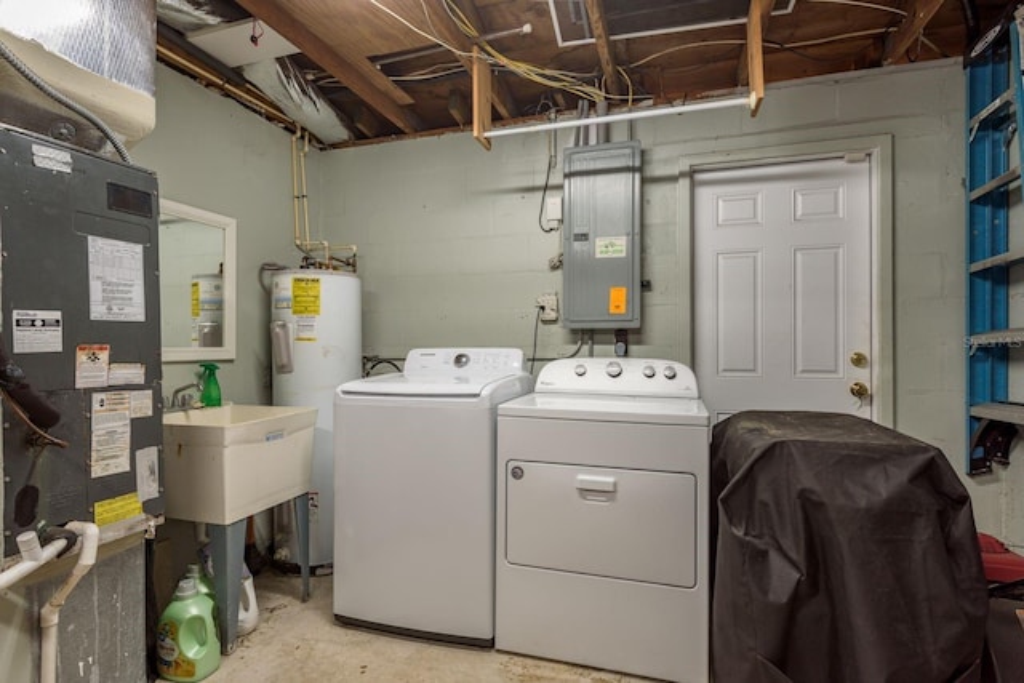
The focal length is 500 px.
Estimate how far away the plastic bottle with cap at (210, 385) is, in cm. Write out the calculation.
Opposite edges: (210, 362), (211, 407)
Physical size ≈ 20.5 cm
Size in pixels = √((211 - 210)² + (407 - 362)²) = 45 px
Depth = focal length × physical size / size in pixels = 500 × 20.5 / 45 = 227.8 cm
